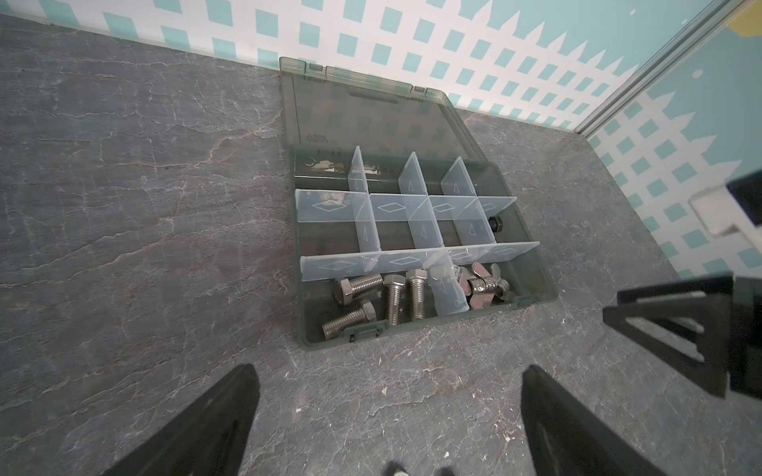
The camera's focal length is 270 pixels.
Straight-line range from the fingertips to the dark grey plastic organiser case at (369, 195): 0.203 metres.
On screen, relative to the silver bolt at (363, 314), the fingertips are lower.
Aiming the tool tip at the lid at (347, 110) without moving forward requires 0.054 metres left and 0.058 metres up.
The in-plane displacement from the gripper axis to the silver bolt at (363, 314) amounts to 0.019 metres left and 0.093 metres down.
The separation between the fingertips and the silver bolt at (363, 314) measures 0.162 metres.
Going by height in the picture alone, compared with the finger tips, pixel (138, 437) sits lower.
